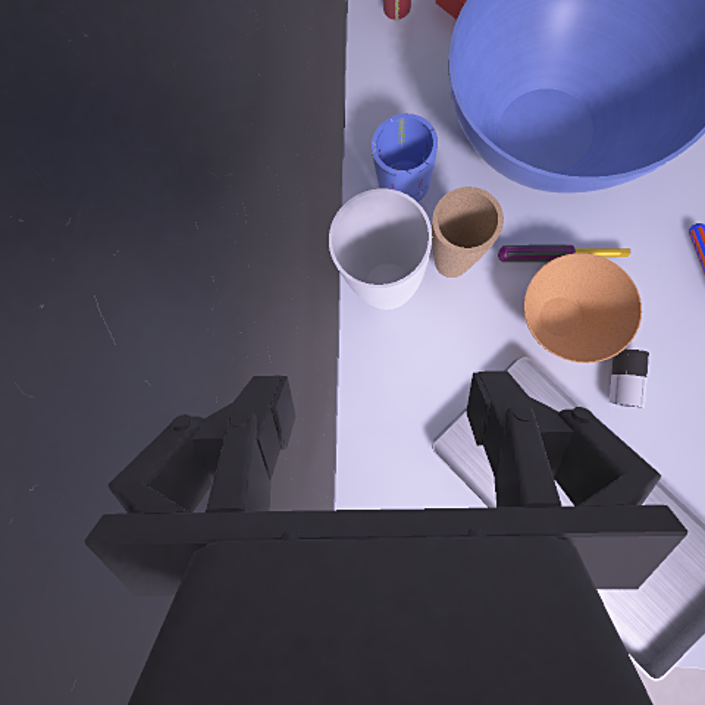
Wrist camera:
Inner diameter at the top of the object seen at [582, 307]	4 inches
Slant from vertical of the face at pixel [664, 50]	34°
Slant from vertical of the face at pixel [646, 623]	90°
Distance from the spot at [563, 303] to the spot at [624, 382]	4 inches
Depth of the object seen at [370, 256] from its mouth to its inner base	4 inches
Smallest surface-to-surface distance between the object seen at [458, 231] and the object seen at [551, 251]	1 inch
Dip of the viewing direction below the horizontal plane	79°
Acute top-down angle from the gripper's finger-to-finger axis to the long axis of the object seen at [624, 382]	80°
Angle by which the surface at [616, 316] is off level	55°
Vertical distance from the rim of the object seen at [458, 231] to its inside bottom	3 inches
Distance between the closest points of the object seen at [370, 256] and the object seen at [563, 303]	4 inches
